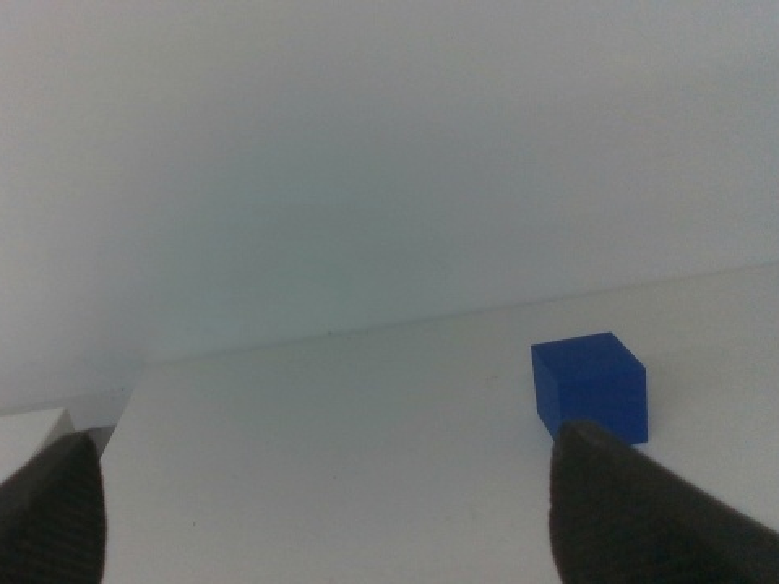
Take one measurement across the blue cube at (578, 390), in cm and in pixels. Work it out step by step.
Actual size ≈ 6.4 cm
Edge pixels: (536, 392), (645, 387)
Size in pixels = √((645 − 536)² + (392 − 387)²) = 109 px
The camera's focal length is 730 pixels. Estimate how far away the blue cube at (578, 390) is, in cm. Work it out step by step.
Distance from the camera = focal length × actual size / size in pixels = 730 × 6.4 / 109 = 42.9 cm
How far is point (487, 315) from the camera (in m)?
0.641
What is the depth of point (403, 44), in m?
0.574
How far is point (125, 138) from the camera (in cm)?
60.9
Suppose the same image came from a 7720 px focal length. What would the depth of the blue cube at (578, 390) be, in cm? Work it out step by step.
Distance from the camera = focal length × actual size / size in pixels = 7720 × 6.4 / 109 = 453.3 cm
